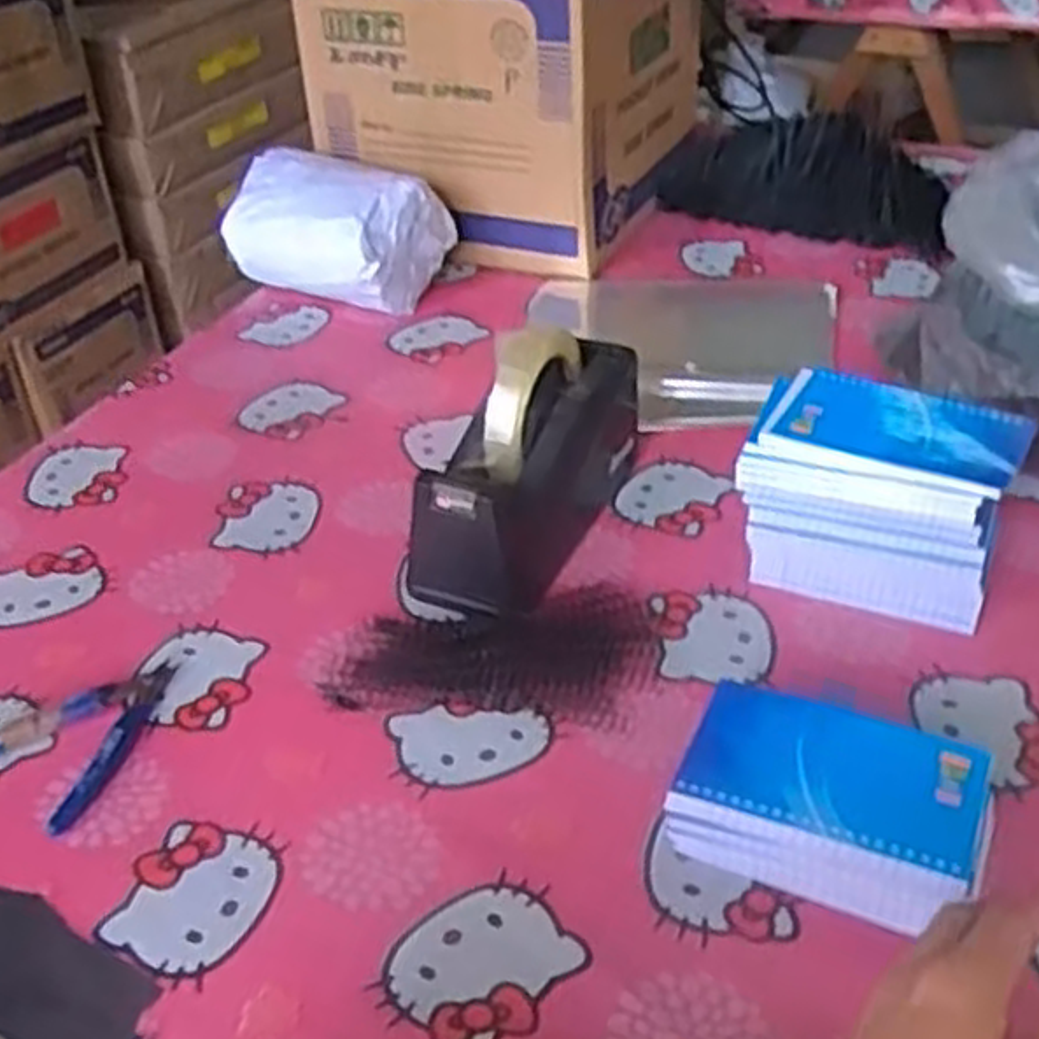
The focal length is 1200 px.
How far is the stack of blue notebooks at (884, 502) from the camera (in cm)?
71.1
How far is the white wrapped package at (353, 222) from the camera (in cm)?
109.2
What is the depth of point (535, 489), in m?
0.717
